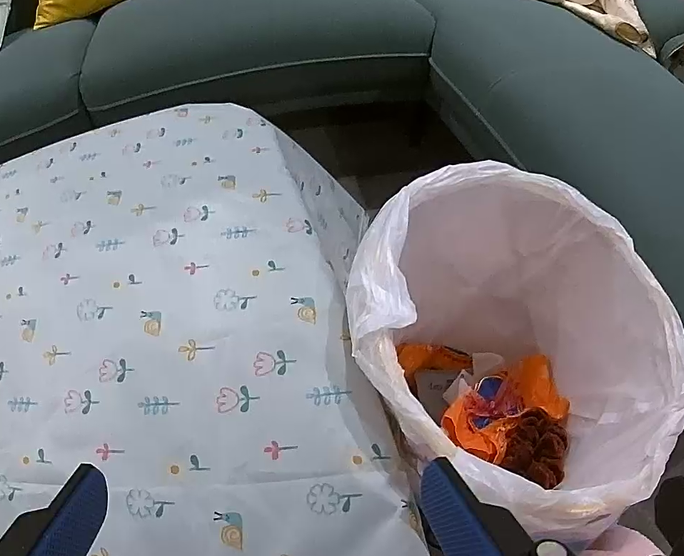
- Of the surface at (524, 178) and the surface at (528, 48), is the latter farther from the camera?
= Yes.
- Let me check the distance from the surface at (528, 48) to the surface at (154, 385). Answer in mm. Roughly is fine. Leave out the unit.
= 805
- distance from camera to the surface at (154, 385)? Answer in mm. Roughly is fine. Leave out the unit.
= 232
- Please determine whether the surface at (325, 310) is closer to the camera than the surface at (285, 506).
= No.
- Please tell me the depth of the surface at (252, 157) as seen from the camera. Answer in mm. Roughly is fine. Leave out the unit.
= 360
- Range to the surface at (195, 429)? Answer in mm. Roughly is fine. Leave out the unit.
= 219
